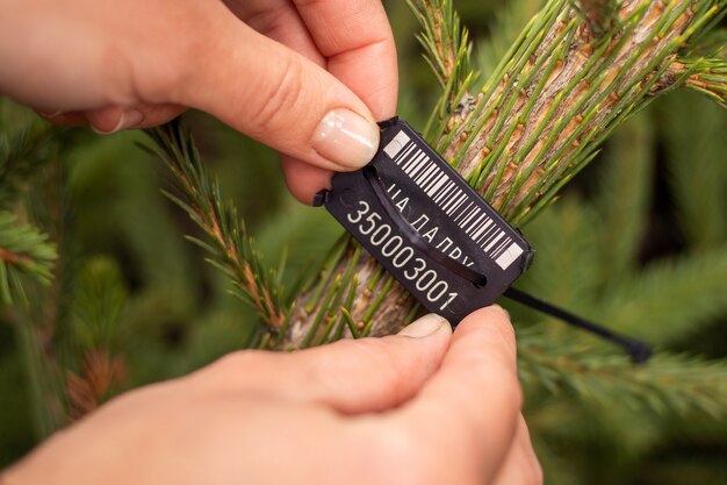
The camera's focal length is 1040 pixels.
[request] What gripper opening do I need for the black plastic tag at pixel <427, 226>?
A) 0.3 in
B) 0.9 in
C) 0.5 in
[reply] B) 0.9 in
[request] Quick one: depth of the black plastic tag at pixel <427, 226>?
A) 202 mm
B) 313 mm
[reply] A) 202 mm
